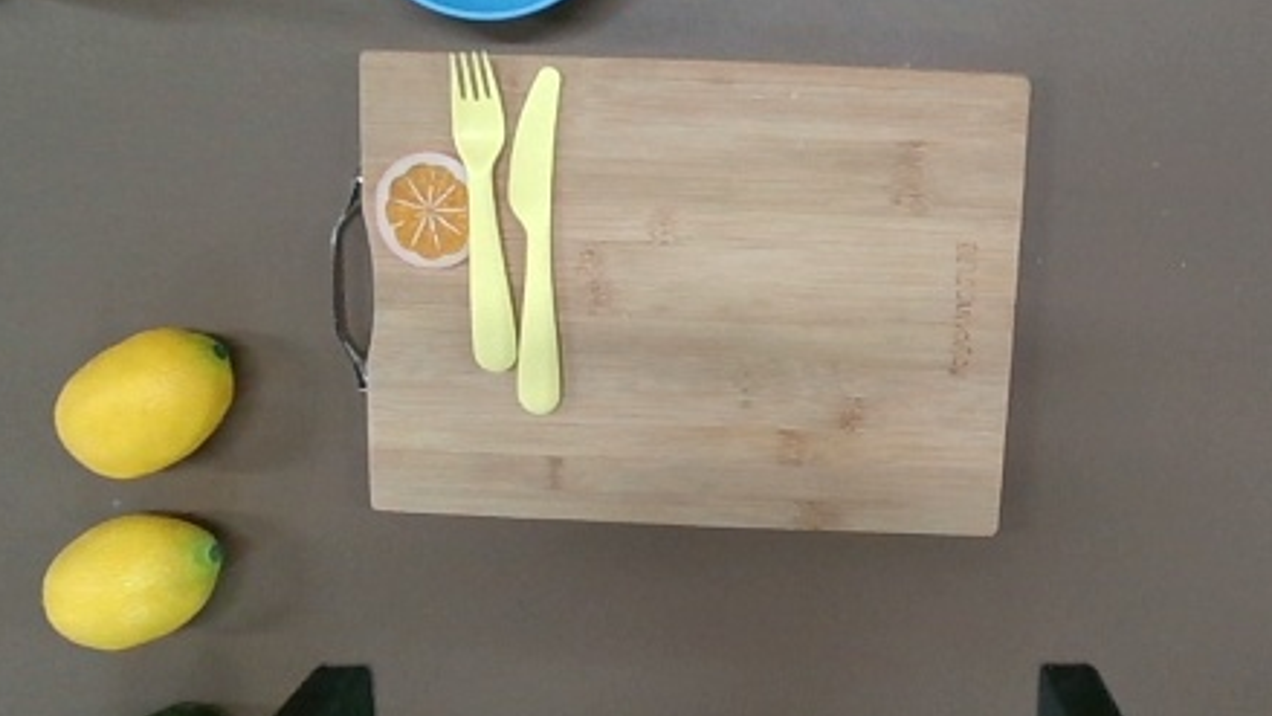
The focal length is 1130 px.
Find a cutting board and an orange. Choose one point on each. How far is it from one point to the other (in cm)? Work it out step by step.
Cutting board: at (786, 250), depth ≈ 56.2 cm
Orange: at (427, 186), depth ≈ 55.4 cm
Difference in the image plane ≈ 18.0 cm
Depth difference = 56.2 - 55.4 = 0.8 cm
Straight-line distance = √(difference in the image plane² + depth difference²) = √(18.0² + 0.8²) = 18.0 cm
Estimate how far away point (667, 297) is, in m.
0.566
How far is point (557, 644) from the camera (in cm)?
61.0
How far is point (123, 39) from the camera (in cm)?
56.1
